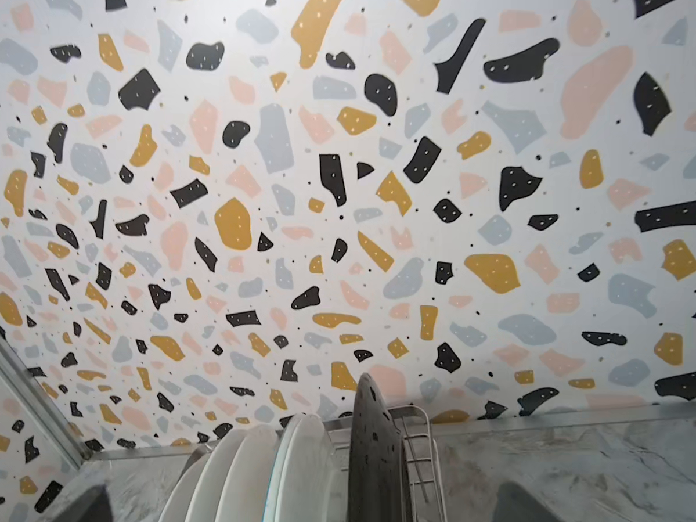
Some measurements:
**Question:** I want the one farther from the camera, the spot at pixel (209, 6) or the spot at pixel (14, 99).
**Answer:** the spot at pixel (14, 99)

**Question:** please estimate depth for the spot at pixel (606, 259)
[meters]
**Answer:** 0.446 m

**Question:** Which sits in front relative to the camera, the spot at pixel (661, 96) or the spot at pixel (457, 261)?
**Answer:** the spot at pixel (661, 96)

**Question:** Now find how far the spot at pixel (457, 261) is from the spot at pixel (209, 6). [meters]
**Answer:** 0.380 m

